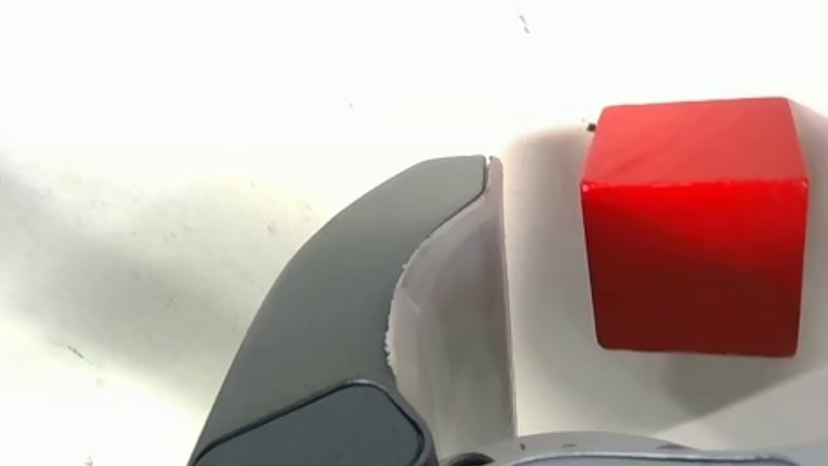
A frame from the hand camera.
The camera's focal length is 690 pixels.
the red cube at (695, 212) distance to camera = 12 centimetres.
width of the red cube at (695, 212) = 4 centimetres.
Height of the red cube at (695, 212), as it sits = 4 centimetres.
